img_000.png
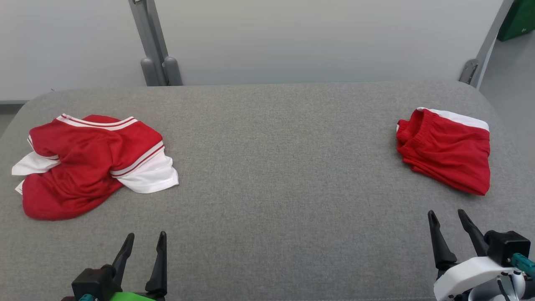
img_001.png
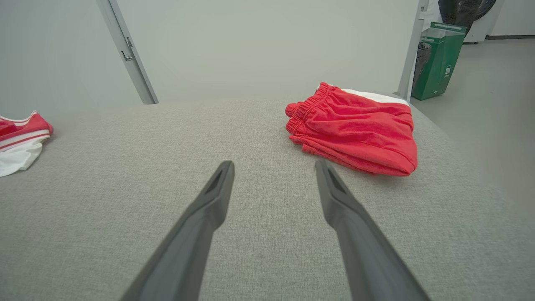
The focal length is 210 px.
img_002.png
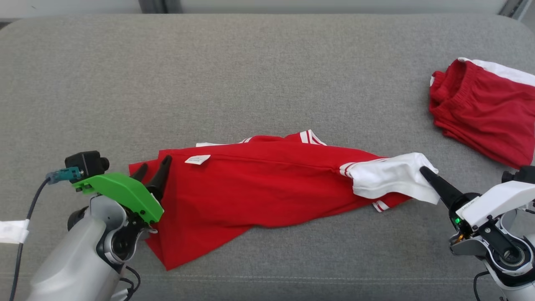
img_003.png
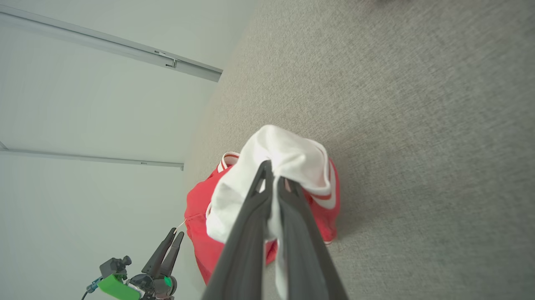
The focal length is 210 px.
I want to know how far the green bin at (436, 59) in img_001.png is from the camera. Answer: 1071 mm
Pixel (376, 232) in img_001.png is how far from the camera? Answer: 66 mm
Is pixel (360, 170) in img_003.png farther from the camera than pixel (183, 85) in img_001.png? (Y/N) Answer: N
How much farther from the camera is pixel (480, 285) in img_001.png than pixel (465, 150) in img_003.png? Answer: 50 mm
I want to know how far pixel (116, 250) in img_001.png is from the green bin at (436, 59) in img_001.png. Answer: 1469 mm
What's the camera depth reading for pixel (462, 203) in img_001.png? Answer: 194 mm
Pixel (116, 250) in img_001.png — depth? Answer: 195 mm
